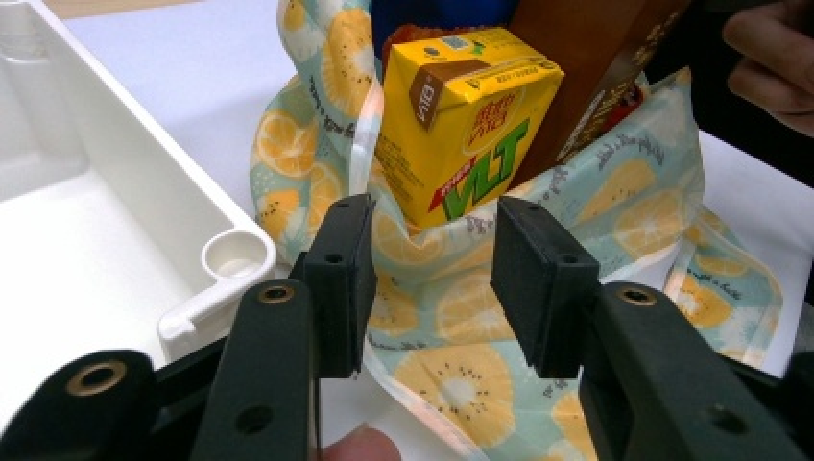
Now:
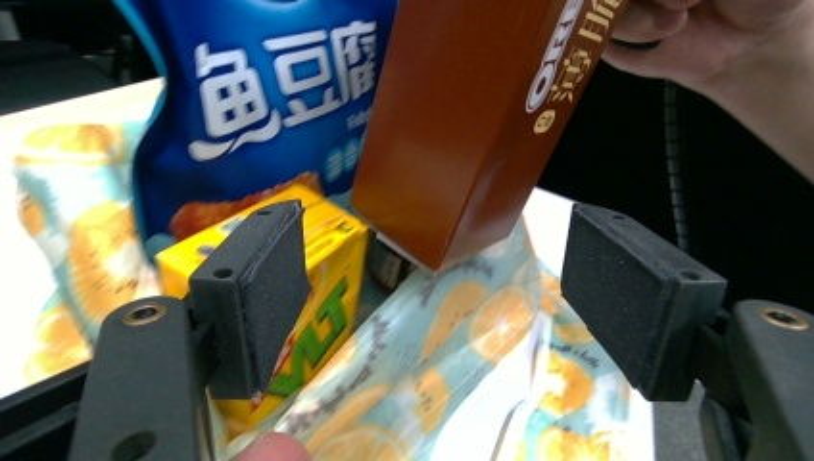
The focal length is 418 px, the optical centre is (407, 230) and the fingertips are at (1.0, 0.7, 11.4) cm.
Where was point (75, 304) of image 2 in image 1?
[322, 89]
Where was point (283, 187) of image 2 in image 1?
[487, 27]
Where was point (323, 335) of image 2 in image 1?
[492, 173]
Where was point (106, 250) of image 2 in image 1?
[354, 46]
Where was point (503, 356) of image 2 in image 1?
[645, 254]
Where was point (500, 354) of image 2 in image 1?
[641, 251]
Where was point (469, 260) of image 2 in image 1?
[644, 137]
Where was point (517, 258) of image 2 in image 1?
[688, 158]
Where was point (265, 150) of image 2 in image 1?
out of view
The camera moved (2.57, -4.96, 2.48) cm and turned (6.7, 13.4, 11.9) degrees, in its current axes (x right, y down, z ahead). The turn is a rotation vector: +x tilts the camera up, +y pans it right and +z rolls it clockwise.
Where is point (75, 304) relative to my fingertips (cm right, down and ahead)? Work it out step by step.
Match in image 1: (322, 89)
Lens distortion: small
Without the rotation = (322, 89) rotated by (-6.7, -13.4, -11.9) degrees = (193, 164)
Disparity in y = 164 - 304 = -140 px
Pixels from centre = 164 - 230 = -66 px
Depth = (focal length × move down - pixels from centre × move ahead) / disparity = (418 × (-4.96) - (-66) × 2.48) / (-140) = (-2073.28 - (-163.68)) / (-140) = -1909.6 / (-140) = 13.6 cm
Right of the camera = (x - centre x) × depth / focal length = (75 - 407) × 13.6 / 418 = -10.8 cm
Down from the camera = (y - centre y) × depth / focal length = (304 - 230) × 13.6 / 418 = 2.4 cm
From the fingertips = (right, down, depth) - fingertips = (-10.8, 2.4, 13.6) - (1.0, 0.7, 11.4) = (-11.8, 1.7, 2.2) cm
Between the fingers? no
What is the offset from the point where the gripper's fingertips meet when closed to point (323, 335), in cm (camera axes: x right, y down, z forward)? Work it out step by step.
Match in image 1: (492, 173)
Lens distortion: small
Without the rotation = (492, 173) rotated by (-6.7, -13.4, -11.9) degrees = (385, 217)
Disparity in y = 217 - 335 = -118 px
Pixels from centre = 217 - 230 = -13 px
Depth = (focal length × move down - pixels from centre × move ahead) / disparity = (418 × (-4.96) - (-13) × 2.48) / (-118) = (-2073.28 - (-32.24)) / (-118) = -2041.04 / (-118) = 17.3 cm
Right of the camera = (x - centre x) × depth / focal length = (323 - 407) × 17.3 / 418 = -3.5 cm
Down from the camera = (y - centre y) × depth / focal length = (335 - 230) × 17.3 / 418 = 4.3 cm
From the fingertips = (right, down, depth) - fingertips = (-3.5, 4.3, 17.3) - (1.0, 0.7, 11.4) = (-4.5, 3.6, 5.9) cm
Between the fingers? no
